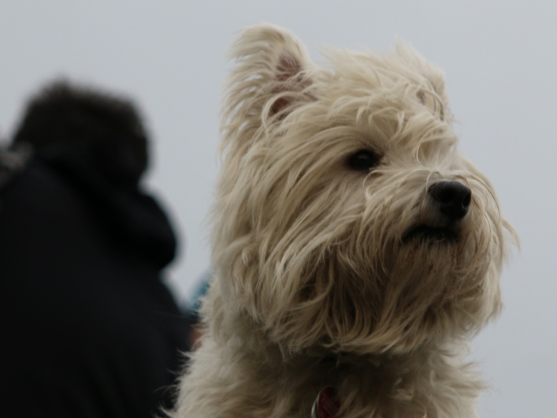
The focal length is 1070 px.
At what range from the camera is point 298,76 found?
2.72 m

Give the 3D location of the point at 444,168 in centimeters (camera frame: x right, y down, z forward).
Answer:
(38, -9, 242)

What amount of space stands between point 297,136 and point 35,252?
817 millimetres

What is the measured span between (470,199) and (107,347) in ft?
3.54

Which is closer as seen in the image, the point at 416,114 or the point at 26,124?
the point at 416,114

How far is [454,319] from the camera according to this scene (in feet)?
7.79

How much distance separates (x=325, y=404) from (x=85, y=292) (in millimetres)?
832

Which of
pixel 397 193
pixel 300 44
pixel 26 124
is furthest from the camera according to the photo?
pixel 26 124

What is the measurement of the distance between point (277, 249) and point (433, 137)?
442 millimetres

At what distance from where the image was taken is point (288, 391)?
2.39 meters

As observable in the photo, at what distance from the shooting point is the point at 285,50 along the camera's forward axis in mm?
2758

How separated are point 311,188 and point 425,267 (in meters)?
0.34

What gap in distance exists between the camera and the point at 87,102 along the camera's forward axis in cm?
343

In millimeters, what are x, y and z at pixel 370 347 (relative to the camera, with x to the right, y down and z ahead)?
(203, 304, 2333)

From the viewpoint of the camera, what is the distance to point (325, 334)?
94.7 inches

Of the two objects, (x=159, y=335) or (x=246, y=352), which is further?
(x=159, y=335)

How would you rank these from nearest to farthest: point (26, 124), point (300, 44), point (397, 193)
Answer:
point (397, 193) → point (300, 44) → point (26, 124)

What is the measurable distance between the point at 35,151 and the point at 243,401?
1.28 meters

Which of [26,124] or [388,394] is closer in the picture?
[388,394]

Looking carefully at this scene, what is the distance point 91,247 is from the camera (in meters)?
2.97

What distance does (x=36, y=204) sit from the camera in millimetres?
2914

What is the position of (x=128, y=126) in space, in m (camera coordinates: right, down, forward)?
(-0.48, -0.26, 3.43)

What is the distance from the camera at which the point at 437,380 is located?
2461 millimetres
